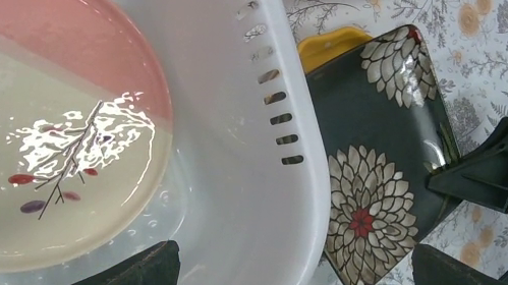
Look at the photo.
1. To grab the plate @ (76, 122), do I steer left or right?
Left.
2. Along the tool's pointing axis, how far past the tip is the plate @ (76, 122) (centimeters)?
14.1 centimeters.
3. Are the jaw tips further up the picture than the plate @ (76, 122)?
No.
